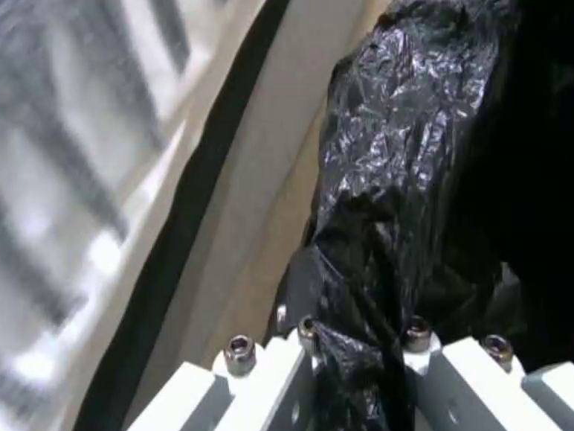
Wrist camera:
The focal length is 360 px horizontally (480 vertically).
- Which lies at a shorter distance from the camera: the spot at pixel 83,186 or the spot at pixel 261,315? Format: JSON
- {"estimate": "spot at pixel 83,186"}
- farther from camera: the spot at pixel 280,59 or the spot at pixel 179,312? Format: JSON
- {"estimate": "spot at pixel 280,59"}
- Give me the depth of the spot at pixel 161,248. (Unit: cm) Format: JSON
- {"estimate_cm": 36.4}
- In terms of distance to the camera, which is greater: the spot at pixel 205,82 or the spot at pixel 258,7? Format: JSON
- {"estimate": "spot at pixel 258,7"}
